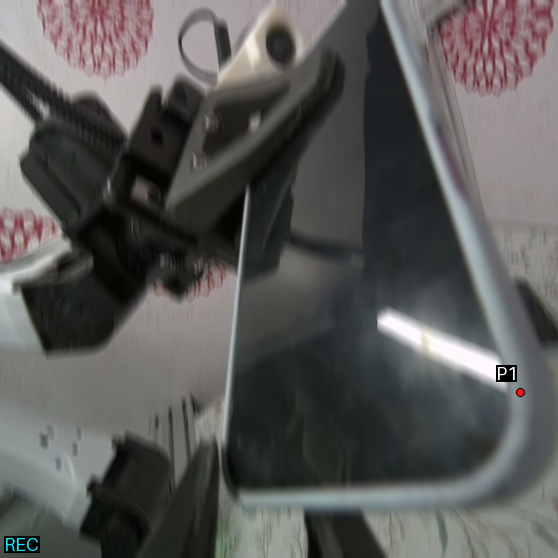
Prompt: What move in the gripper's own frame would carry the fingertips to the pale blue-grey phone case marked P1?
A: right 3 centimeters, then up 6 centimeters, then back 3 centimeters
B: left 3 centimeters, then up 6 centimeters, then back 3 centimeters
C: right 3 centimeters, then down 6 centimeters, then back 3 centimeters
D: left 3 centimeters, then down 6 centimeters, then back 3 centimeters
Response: A

